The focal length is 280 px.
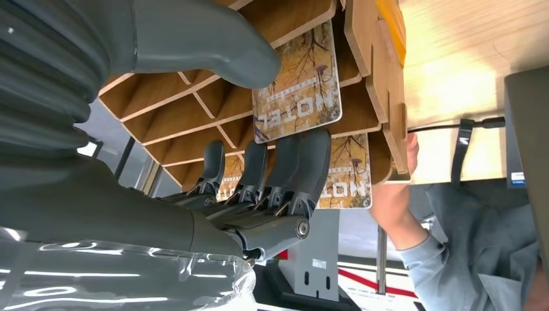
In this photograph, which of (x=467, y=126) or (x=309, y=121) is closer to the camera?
(x=309, y=121)

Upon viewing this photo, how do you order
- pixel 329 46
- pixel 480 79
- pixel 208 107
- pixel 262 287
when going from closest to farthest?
pixel 329 46
pixel 208 107
pixel 480 79
pixel 262 287

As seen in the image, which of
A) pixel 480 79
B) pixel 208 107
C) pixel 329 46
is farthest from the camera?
pixel 480 79

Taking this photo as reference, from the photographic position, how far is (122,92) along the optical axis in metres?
0.223

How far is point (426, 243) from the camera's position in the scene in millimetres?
508

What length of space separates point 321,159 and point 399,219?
399 mm

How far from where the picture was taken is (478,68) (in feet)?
0.750

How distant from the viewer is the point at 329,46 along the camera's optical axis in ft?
0.410

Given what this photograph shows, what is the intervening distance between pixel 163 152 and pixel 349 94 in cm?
17.1

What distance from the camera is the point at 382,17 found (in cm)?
14.4

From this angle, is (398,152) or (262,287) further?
(262,287)

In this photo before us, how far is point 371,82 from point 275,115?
0.049 m

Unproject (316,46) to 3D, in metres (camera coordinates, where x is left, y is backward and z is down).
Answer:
(-0.020, -0.130, -0.052)

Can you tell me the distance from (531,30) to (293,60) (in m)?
0.180

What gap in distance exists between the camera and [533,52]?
0.672 ft

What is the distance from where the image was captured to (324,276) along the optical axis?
1.041m

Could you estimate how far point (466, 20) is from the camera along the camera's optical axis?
0.637ft

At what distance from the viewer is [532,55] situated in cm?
20.7

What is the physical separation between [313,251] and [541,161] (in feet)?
3.220

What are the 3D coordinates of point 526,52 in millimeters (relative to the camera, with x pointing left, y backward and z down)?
(-188, -206, -79)

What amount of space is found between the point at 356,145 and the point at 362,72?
4.8 cm

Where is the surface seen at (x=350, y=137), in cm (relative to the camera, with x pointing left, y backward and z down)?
(-4.3, -15.7, -1.2)
